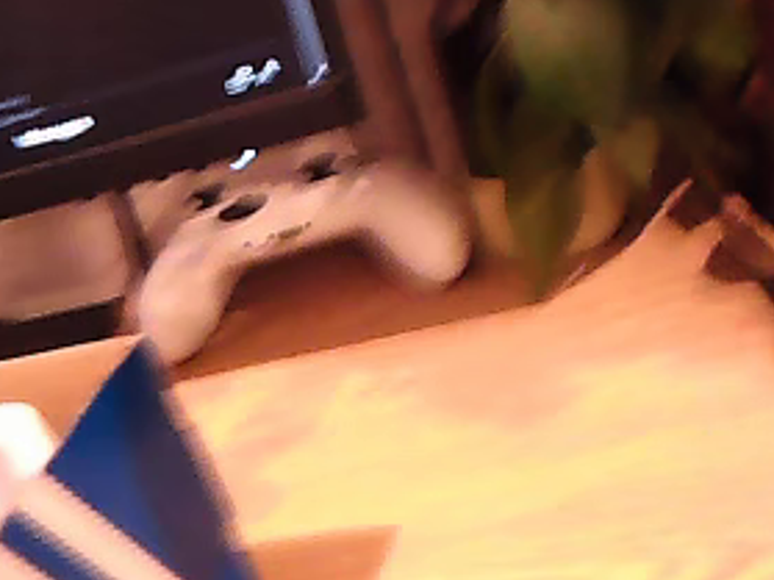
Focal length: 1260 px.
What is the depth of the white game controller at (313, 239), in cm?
59.1
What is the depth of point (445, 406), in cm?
48.5
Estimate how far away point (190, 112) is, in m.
0.46
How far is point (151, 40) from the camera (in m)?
0.45
